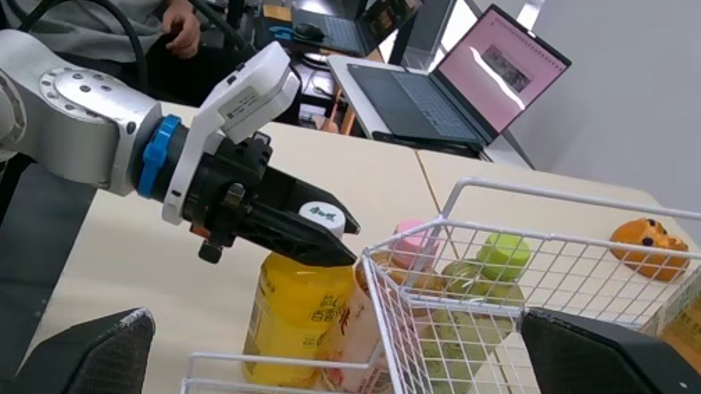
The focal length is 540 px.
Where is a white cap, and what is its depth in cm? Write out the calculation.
Pixel: (326, 215)
Endpoints: (306, 204), (344, 226)
Size in the image = √((344 − 306)² + (226 − 204)²) = 44 px
Actual size ≈ 2.7 cm
Depth = focal length × actual size ÷ size in the image = 540 × 2.7 ÷ 44 = 33.1 cm
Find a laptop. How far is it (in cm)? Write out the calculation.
Pixel: (458, 106)
Endpoints: (385, 122), (556, 50)
Size in the image = √((556 − 385)² + (122 − 50)²) = 186 px
Actual size ≈ 33.0 cm
Depth = focal length × actual size ÷ size in the image = 540 × 33.0 ÷ 186 = 95.8 cm
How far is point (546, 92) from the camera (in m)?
1.038
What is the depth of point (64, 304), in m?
0.404
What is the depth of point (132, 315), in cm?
9.3
